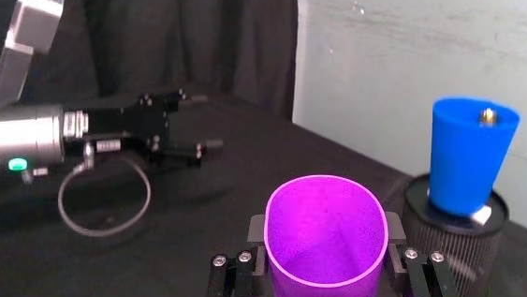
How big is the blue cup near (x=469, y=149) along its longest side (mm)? 94 mm.
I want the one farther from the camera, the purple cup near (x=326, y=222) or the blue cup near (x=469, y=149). The blue cup.
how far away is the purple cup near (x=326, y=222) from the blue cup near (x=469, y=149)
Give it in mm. 147 mm.
